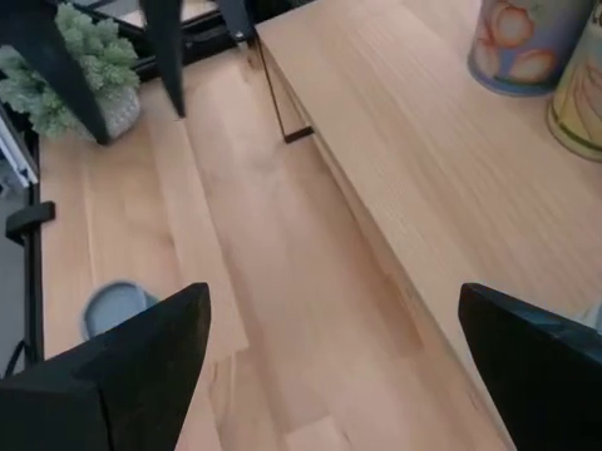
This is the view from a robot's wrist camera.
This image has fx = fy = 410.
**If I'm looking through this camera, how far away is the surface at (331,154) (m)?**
0.271 m

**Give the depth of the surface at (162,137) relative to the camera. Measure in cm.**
51.2 cm

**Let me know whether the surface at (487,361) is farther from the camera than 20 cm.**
no

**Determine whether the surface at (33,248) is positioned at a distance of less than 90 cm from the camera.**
yes

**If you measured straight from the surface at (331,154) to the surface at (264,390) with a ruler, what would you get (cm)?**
20.6 cm

